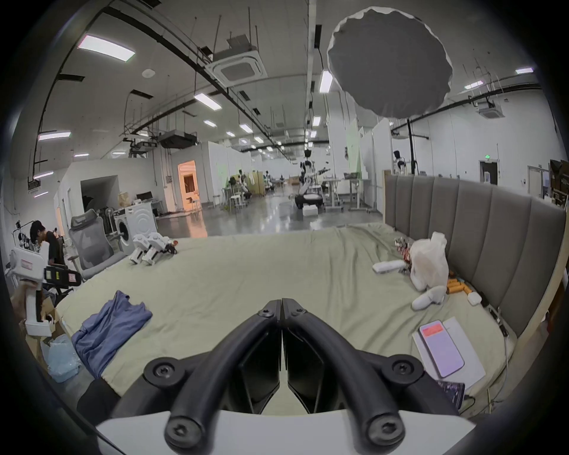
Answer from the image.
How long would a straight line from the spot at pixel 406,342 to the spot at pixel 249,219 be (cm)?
Approx. 391.3 centimeters

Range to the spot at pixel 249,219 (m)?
Approx. 3.982 meters

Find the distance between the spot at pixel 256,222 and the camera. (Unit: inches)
Approx. 141.6 inches

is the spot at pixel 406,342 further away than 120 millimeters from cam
Yes

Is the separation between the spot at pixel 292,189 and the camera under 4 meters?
No

